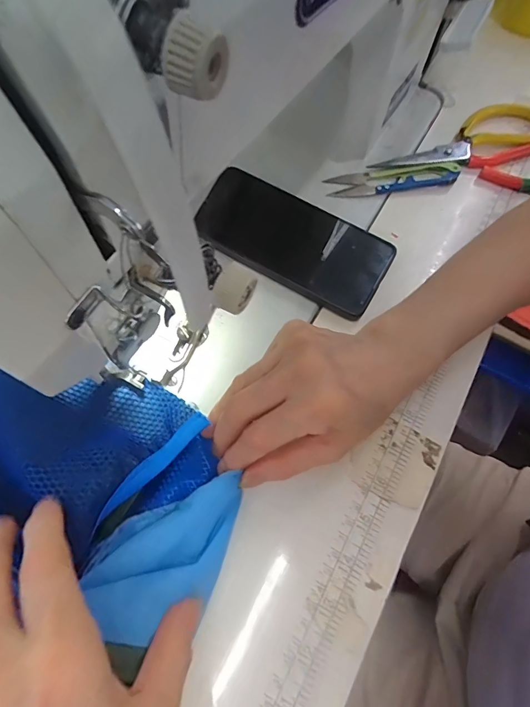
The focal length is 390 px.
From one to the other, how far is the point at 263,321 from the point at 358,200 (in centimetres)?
14.8

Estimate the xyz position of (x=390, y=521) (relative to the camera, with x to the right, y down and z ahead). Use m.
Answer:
(0.079, 0.106, 0.249)

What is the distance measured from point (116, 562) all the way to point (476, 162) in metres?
0.433

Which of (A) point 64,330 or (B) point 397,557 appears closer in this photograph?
(A) point 64,330

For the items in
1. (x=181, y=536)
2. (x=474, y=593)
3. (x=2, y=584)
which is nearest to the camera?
(x=2, y=584)

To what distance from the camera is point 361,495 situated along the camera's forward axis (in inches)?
10.03

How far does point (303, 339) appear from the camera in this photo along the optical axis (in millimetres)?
222

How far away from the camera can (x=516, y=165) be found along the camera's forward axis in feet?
1.247

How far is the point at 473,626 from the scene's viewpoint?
37.9 cm

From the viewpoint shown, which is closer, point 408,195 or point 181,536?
point 181,536

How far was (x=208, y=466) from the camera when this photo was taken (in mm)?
252

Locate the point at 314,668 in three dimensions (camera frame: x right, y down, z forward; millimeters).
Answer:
(27, 174, 219)

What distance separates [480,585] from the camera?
15.37 inches

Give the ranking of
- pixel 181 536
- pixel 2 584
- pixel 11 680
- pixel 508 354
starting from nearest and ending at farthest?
pixel 11 680 < pixel 2 584 < pixel 181 536 < pixel 508 354

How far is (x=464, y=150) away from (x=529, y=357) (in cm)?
32.7

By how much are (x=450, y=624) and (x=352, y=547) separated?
23.4cm

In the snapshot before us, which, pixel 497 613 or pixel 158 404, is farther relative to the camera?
pixel 497 613

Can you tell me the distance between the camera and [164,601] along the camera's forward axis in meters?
0.196

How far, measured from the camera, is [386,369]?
0.237 meters

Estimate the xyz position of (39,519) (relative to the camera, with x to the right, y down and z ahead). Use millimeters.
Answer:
(-105, 77, 184)

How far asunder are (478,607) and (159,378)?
0.381 meters

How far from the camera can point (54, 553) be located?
16.7 cm

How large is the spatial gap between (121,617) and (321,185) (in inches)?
13.45
